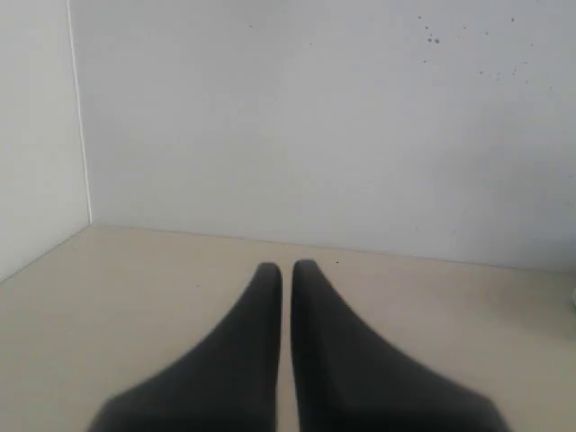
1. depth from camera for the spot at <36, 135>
About 617 mm
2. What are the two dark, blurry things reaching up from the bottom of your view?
Gripper fingers
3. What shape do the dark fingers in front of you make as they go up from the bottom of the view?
They taper, getting narrower toward the top.
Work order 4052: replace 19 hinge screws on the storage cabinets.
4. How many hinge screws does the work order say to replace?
The work order says to replace 19 hinge screws.
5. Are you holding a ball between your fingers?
No, there is no ball between my fingers.
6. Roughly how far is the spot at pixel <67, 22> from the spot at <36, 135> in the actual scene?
About 170 mm
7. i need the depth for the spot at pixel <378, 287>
About 591 mm
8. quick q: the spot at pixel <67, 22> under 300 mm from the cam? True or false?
False
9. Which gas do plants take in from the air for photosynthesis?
Plants take in carbon dioxide for photosynthesis.
